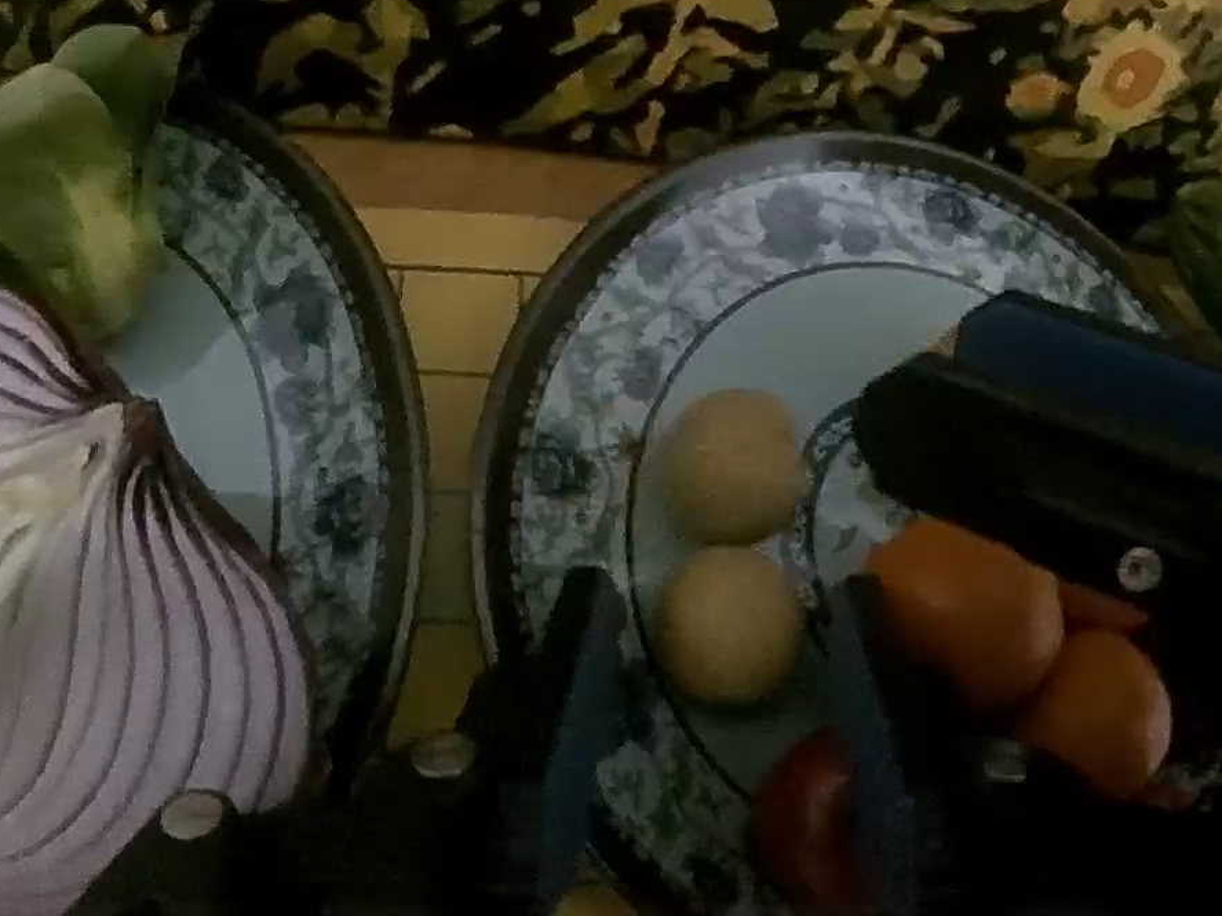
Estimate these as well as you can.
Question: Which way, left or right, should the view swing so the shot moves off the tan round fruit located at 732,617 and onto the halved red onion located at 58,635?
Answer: left

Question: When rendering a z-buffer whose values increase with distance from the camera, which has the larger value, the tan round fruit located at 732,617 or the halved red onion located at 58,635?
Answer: the tan round fruit

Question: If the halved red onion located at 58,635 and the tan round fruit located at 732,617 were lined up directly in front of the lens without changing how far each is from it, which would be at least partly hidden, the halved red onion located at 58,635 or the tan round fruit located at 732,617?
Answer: the tan round fruit

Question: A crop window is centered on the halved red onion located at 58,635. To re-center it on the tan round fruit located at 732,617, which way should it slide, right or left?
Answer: right

